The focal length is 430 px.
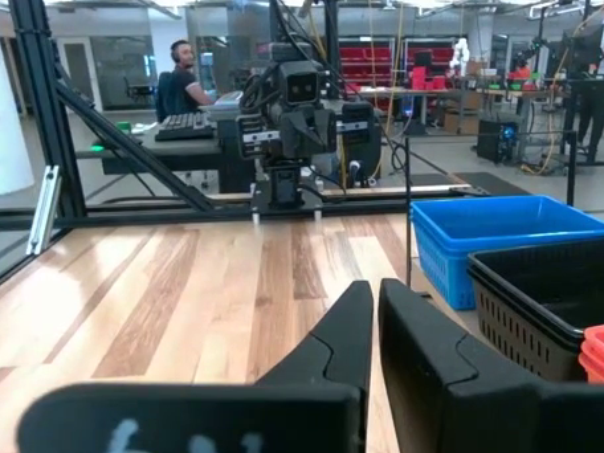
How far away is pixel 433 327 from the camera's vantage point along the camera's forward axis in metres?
0.075

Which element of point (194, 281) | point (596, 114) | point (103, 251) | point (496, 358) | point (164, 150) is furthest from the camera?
point (596, 114)

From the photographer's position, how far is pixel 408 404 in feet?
0.255

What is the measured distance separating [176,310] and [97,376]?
0.115m

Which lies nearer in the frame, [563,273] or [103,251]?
[563,273]

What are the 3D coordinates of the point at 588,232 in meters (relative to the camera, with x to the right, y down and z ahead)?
(0.242, 0.005, 0.342)

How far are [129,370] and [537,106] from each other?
4.764 meters

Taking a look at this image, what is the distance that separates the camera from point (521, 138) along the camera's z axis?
13.735 feet

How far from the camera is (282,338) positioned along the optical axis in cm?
42.5

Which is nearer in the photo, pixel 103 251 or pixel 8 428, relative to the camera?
pixel 8 428

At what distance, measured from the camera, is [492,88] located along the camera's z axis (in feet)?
13.715

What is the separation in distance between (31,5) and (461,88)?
422.1cm

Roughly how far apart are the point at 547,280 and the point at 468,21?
178.89 inches

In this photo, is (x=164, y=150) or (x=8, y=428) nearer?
(x=8, y=428)

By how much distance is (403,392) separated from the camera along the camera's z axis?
81mm

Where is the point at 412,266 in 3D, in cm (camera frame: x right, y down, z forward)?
(14.7, 5.4, 55.9)

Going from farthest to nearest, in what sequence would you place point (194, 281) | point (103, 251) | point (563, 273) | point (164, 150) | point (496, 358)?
point (164, 150)
point (103, 251)
point (194, 281)
point (563, 273)
point (496, 358)

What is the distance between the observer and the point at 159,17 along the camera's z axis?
373.9 cm

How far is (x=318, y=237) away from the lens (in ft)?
2.235

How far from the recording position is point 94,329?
46.1 centimetres

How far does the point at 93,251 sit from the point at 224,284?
0.256 m

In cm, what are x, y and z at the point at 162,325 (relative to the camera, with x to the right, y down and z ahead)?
(-14.5, 10.4, 46.1)

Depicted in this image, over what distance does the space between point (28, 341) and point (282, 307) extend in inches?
10.05
